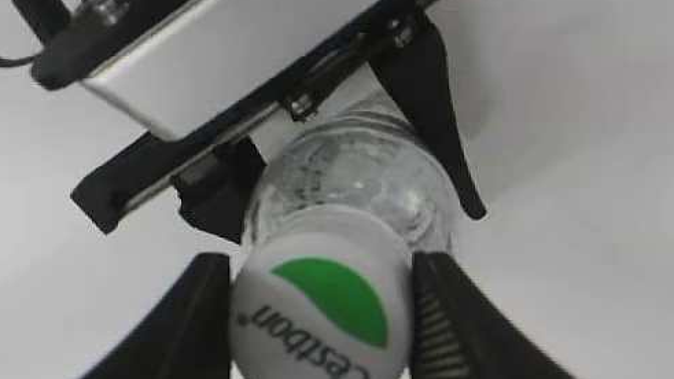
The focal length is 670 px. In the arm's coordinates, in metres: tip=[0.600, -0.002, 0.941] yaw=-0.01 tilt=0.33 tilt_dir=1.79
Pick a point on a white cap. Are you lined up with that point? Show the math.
White cap: pixel (320, 332)
Going straight down, the gripper lands at: (323, 304)
Error right in the image ≈ 0.000 m
Error up in the image ≈ -0.001 m
Image right, in the arm's axes = (cos(yaw), sin(yaw)) = (cos(-0.01), sin(-0.01)) = (1.000, -0.010)
Image up, in the arm's axes = (-sin(yaw), cos(yaw)) = (0.010, 1.000)
Move = error right × image right + error up × image up = 0.000 × (1.000, -0.010) + (-0.001) × (0.010, 1.000) = (0.000, -0.001) m
Target = tip + move = (0.600, -0.002) + (0.000, -0.001) = (0.600, -0.003) m
Distance to move = √(0.000² + (-0.001)²) = 0.001 m
Lined up (within 0.02 m)? 0.001 < 0.02, so yes
